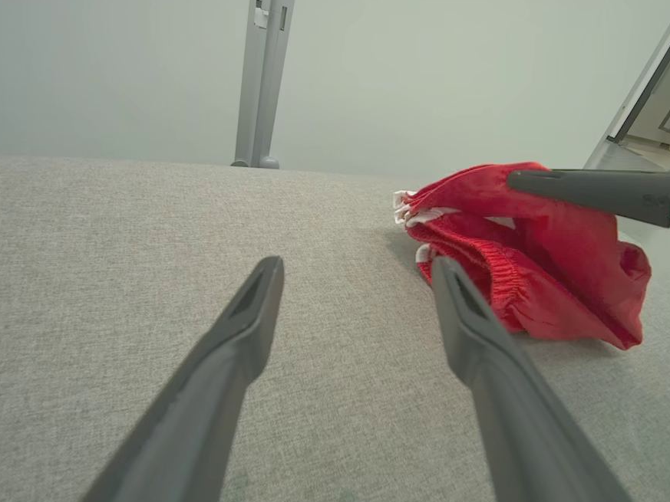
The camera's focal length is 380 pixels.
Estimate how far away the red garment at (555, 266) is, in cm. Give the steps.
Physical size ≈ 16.4 cm
Edge pixels: (425, 188), (638, 317)
Size in the image = √((638 − 425)² + (317 − 188)²) = 249 px
Depth = focal length × physical size / size in the image = 380 × 16.4 / 249 = 25.0 cm
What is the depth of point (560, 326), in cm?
25.2
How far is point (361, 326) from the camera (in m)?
0.236
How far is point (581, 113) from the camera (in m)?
0.995
